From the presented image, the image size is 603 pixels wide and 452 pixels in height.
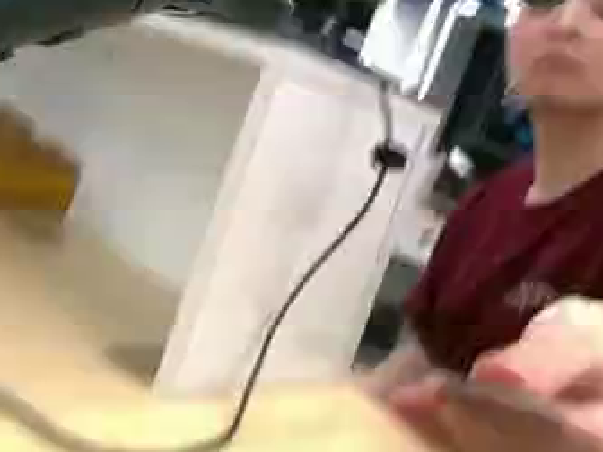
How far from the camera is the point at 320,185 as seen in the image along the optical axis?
0.563 metres

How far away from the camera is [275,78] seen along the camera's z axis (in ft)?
1.643

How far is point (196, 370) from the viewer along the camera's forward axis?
546 mm

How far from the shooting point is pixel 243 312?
56.0 cm

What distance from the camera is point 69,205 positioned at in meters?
0.935
